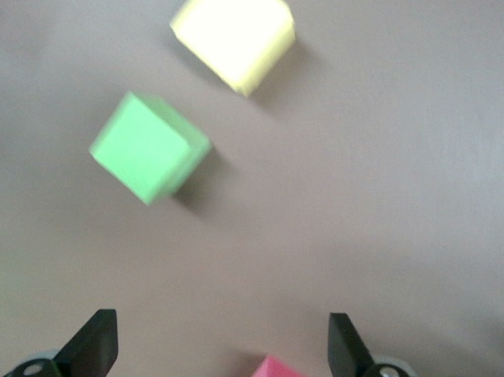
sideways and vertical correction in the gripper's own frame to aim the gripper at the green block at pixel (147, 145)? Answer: 6.6 centimetres to the left / 9.0 centimetres up
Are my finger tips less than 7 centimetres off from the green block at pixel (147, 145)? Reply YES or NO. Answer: NO
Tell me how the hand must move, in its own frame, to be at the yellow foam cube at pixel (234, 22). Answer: 0.2 centimetres to the right / 17.4 centimetres up / 9.8 centimetres forward
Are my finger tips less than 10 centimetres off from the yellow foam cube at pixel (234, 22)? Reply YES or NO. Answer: NO
